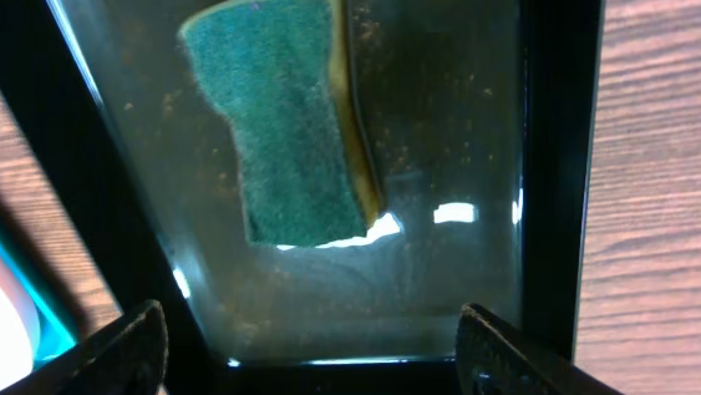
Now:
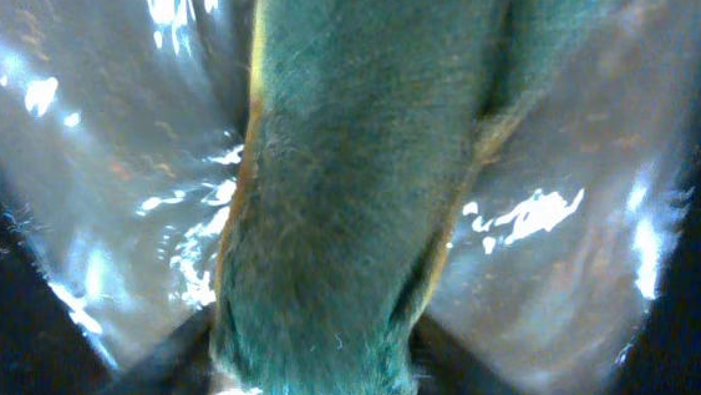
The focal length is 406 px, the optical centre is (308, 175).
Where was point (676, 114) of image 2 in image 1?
[518, 138]
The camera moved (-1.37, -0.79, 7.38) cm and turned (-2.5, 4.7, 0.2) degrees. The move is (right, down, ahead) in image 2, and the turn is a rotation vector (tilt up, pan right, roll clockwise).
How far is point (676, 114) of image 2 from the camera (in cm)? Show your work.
Same point in image 1: (518, 138)
Lens distortion: small
Corrected for the turn = (518, 138) rotated by (2.5, -4.7, -0.2) degrees = (478, 121)
Shift in x = 478 - 676 = -198 px
Pixels from centre = 478 - 308 = 170 px
Depth = (focal length * move right - pixels from centre * move ahead) / shift = (406 * (-1.37) - 170 * 7.38) / (-198) = (-556.22 - 1254.6) / (-198) = -1810.82 / (-198) = 9.1 cm
